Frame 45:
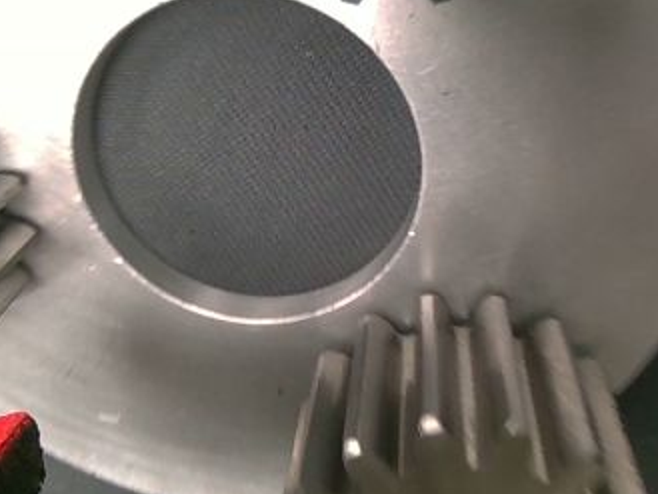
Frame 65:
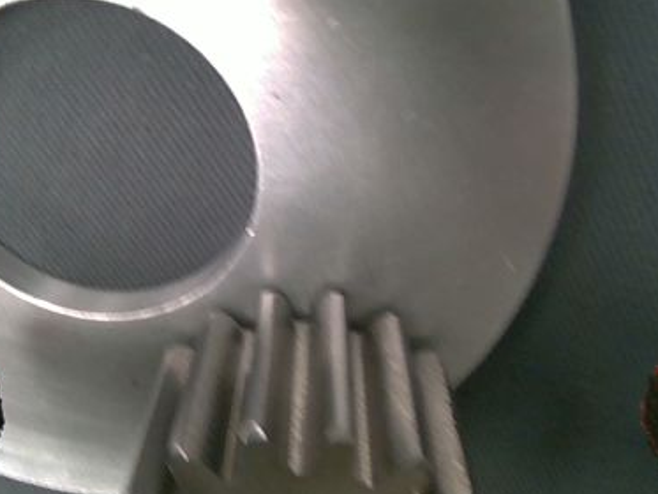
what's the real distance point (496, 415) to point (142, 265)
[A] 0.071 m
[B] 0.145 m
[A] 0.071 m
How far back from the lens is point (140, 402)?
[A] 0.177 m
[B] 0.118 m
[B] 0.118 m
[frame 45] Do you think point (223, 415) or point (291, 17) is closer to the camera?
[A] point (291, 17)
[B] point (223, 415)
[A] point (291, 17)
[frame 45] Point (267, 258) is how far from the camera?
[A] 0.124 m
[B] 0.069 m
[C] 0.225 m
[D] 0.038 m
[A] 0.124 m
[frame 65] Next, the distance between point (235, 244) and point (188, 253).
0.009 m
